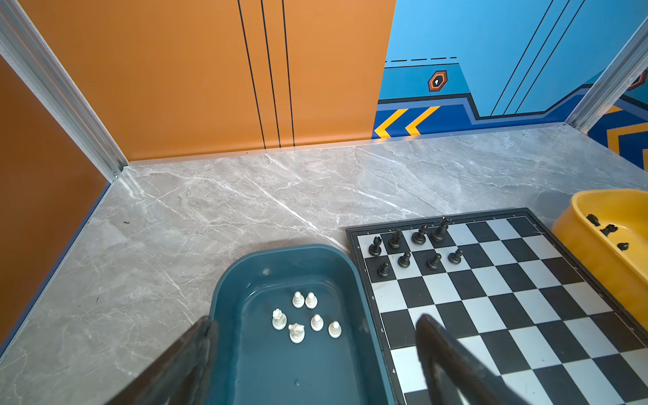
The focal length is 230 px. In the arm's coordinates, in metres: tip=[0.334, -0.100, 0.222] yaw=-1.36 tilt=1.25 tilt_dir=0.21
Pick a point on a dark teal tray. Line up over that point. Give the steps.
Dark teal tray: at (266, 370)
Spot straight below the gripper: (310, 398)
Offset right in the picture ≈ -0.049 m
Offset up in the picture ≈ 0.023 m
Picture right, in the arm's axes = (cos(yaw), sin(yaw)) = (cos(-1.36), sin(-1.36)) = (0.209, -0.978)
Picture up, in the arm's axes = (-sin(yaw), cos(yaw)) = (0.978, 0.209)
Move = offset right × picture right + offset up × picture up = -0.049 × (0.209, -0.978) + 0.023 × (0.978, 0.209) = (0.012, 0.053) m
New position = tip + move = (0.334, -0.100) + (0.012, 0.053) = (0.346, -0.047) m
Distance to move = √(0.012² + 0.053²) = 0.054 m
Lined up before moving (within 0.02 m)? 0.054 ≥ 0.02, so no
